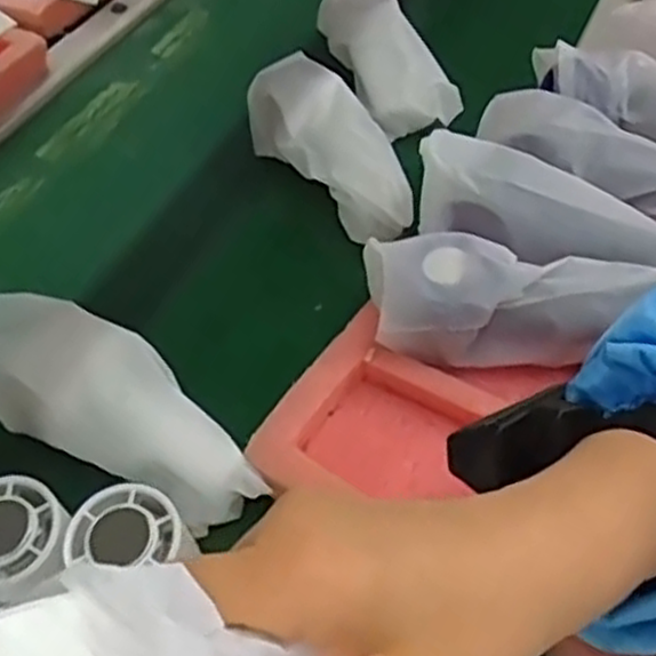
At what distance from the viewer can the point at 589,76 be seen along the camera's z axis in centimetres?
57.0

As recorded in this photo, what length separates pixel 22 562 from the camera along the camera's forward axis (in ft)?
1.326

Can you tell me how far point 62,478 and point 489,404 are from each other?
0.235 m

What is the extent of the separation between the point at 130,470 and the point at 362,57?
15.32 inches

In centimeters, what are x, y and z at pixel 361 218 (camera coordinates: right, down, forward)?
(2.3, -7.4, 57.4)

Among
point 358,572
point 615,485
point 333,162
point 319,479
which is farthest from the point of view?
point 333,162

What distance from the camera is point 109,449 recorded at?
0.462m

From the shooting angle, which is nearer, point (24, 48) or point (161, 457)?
point (161, 457)

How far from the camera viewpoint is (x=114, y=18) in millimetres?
805

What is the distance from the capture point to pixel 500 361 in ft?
1.560

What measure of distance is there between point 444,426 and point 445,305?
6.6cm

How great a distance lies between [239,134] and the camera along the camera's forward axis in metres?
0.673

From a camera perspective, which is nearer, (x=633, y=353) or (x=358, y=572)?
(x=358, y=572)

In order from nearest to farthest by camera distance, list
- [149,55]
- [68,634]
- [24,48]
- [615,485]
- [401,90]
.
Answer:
[68,634]
[615,485]
[401,90]
[24,48]
[149,55]

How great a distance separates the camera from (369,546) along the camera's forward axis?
0.798 ft

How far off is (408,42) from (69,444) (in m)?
0.417

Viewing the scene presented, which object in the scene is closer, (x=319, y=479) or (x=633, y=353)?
(x=633, y=353)

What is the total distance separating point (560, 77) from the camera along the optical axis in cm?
57.2

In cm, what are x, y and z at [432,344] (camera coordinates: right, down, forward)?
(5.9, 0.9, 47.9)

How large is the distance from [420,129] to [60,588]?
517mm

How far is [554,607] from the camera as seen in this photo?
24.9 cm

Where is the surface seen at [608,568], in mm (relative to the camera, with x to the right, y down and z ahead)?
(87, 75, 266)
